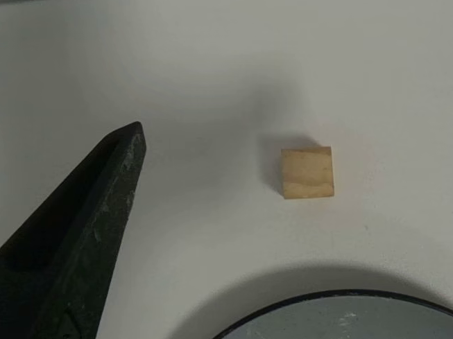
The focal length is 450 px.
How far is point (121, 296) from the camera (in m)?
0.258
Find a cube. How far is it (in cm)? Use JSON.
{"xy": [308, 172], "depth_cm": 22.9}
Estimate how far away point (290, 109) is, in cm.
26.3
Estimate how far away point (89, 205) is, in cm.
8.7
